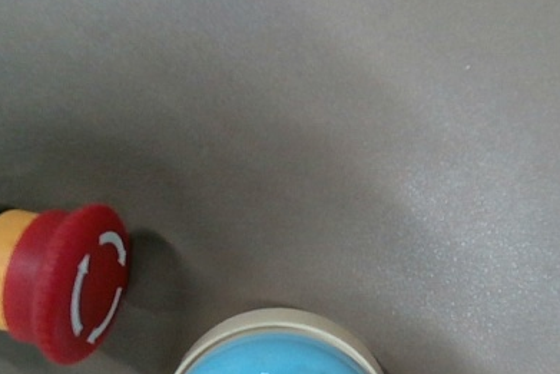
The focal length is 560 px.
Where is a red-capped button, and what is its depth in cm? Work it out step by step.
Location: (66, 283)
Edges: (38, 345), (96, 205)
Apparent size = sqrt((96 - 38)**2 + (345 - 205)**2) = 152 px
Actual size ~ 3.4 cm
Distance from the camera = focal length * actual size / apparent size = 560 * 3.4 / 152 = 12.5 cm
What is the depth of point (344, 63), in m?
0.145
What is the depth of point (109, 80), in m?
0.144
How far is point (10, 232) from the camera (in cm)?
12.3
